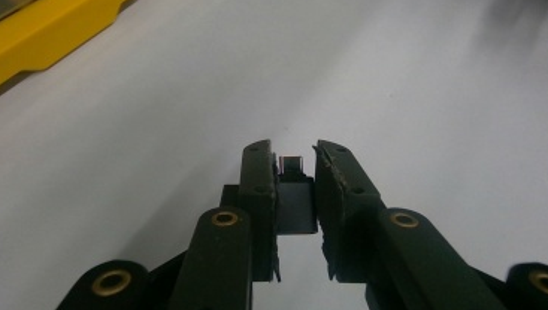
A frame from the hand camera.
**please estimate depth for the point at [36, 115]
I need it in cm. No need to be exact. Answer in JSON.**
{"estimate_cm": 15}

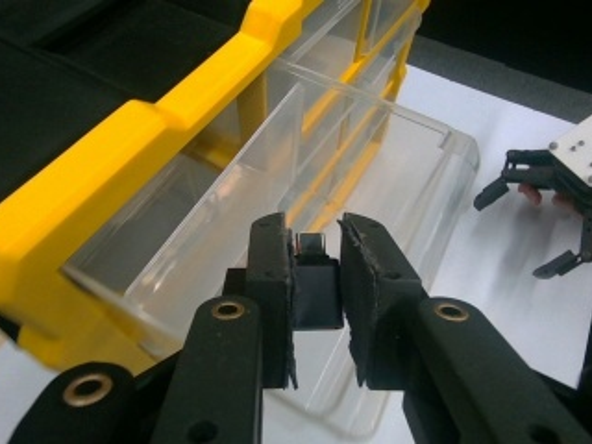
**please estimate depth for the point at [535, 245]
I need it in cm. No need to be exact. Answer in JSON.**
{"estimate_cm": 48}

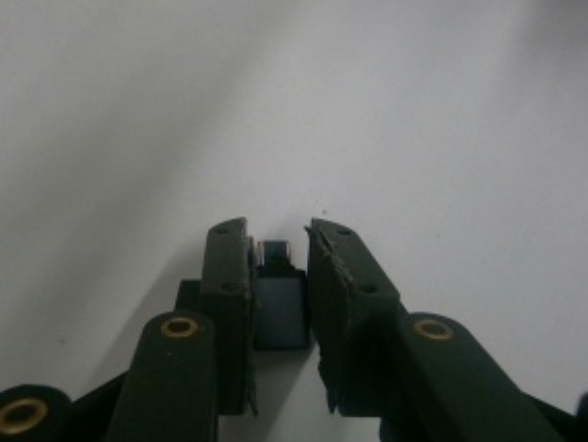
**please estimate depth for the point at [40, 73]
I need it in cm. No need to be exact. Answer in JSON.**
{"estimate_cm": 13}

